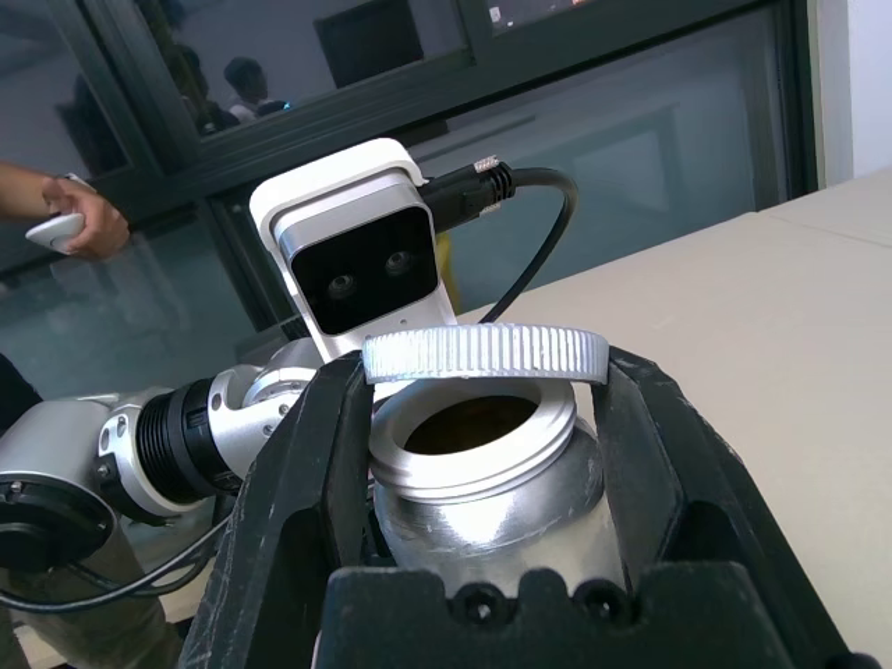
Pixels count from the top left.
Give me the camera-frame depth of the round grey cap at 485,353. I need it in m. 0.115 metres.
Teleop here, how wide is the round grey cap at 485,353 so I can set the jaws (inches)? Around 0.5 inches, I'd say.
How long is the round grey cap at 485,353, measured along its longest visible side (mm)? Maybe 54 millimetres.
